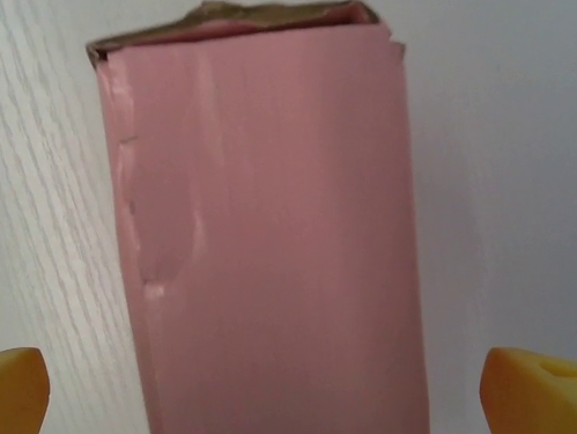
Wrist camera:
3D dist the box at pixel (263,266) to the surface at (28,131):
12.7 centimetres.
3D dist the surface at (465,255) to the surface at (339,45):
13.5 centimetres.
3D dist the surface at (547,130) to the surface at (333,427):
14.9 centimetres.
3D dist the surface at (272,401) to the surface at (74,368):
12.8 centimetres.
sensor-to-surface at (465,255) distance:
17.6 centimetres.
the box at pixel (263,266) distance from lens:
6.5 centimetres.
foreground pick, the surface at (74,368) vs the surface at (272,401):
The surface at (272,401).
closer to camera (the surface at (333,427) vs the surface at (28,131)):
The surface at (333,427).
